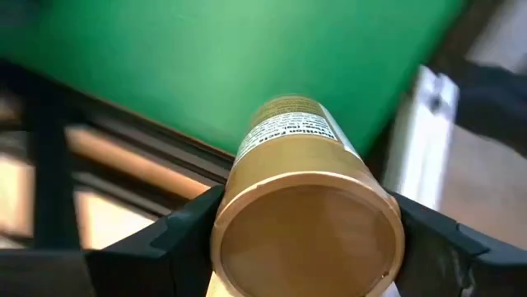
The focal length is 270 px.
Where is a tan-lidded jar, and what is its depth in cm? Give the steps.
Location: (308, 235)
Edges: (225, 196), (390, 196)
Size in the image = 390 - 225 = 165 px
Real size ≈ 4.6 cm
Distance = focal length * real size / size in the image = 270 * 4.6 / 165 = 7.5 cm
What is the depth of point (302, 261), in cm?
7.8
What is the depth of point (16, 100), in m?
0.193
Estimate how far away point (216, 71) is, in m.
0.180
